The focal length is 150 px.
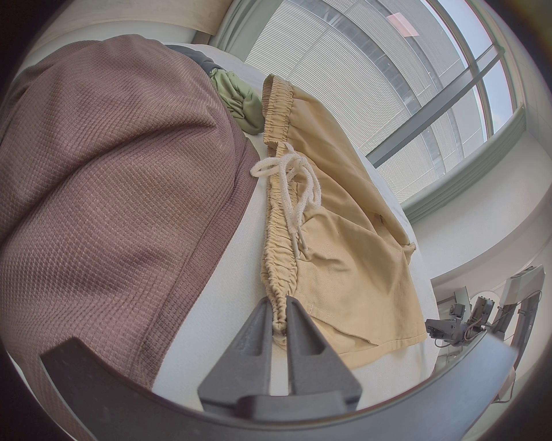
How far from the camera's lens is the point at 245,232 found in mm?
113

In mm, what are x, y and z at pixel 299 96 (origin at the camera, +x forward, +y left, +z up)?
(154, -30, 159)

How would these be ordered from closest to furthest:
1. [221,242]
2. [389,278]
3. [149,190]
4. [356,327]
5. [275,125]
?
[149,190], [221,242], [356,327], [275,125], [389,278]

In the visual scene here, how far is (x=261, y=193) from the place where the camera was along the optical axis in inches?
5.58

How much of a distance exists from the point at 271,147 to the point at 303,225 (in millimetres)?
105

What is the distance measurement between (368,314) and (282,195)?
16.9cm

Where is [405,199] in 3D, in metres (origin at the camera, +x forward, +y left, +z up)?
(1.424, -1.555, 0.253)

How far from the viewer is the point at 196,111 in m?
0.085

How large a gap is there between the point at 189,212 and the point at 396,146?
1.573m

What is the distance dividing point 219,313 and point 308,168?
143 mm

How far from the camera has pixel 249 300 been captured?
8.8cm

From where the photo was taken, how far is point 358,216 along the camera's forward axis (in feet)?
0.574

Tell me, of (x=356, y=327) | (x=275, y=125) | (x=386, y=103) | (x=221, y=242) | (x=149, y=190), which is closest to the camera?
(x=149, y=190)

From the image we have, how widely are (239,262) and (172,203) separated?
0.186ft

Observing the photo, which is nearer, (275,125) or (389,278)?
(275,125)

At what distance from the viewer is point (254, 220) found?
124 mm

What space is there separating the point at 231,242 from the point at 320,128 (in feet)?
0.540

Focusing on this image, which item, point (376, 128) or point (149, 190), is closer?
point (149, 190)

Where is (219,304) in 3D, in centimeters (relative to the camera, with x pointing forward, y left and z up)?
(7.6, 3.3, -4.9)

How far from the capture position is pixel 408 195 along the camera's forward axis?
137.1cm

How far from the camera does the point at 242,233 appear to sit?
11.1cm

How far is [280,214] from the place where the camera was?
0.117 meters
